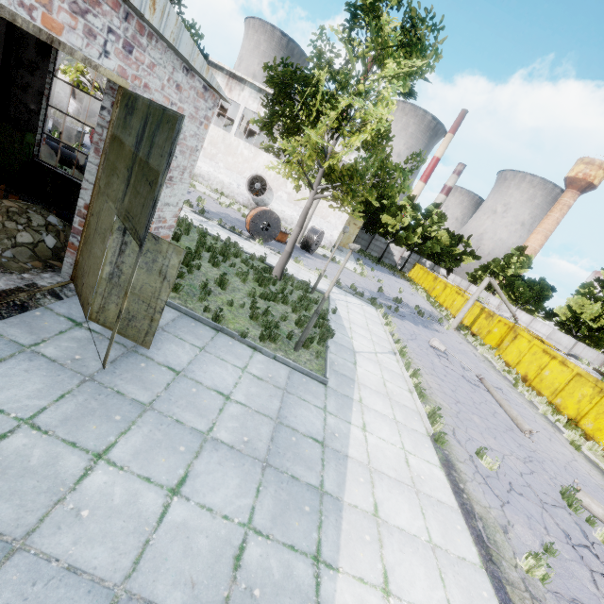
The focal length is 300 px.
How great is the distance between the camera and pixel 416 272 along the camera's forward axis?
150ft

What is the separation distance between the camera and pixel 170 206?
8523mm

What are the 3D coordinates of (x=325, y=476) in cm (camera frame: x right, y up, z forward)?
(39, -292, 507)

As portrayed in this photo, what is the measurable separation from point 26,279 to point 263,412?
5148mm

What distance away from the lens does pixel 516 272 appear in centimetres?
4262

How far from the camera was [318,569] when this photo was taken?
3.73 m

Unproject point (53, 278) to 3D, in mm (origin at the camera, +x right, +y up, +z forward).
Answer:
(-5037, 468, 6117)

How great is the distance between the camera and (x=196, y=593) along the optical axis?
3010mm

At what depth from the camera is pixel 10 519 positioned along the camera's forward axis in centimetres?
285

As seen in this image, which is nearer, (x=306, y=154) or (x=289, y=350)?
(x=289, y=350)

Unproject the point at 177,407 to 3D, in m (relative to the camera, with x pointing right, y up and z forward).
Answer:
(-2.01, -1.71, 4.89)

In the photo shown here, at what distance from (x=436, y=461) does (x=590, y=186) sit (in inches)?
3994

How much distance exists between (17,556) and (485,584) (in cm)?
610

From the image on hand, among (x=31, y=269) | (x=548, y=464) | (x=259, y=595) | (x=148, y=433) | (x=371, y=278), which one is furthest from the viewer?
(x=371, y=278)

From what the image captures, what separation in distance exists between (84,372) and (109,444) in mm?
1378

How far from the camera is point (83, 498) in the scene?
325 cm

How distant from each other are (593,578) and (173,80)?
13.1m

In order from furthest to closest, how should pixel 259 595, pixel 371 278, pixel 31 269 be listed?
pixel 371 278
pixel 31 269
pixel 259 595

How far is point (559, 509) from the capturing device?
7.66 m

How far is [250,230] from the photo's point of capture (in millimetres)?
18391

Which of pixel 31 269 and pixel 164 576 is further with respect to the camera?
pixel 31 269

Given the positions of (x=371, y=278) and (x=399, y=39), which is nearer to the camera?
(x=399, y=39)

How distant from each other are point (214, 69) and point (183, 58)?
2631cm
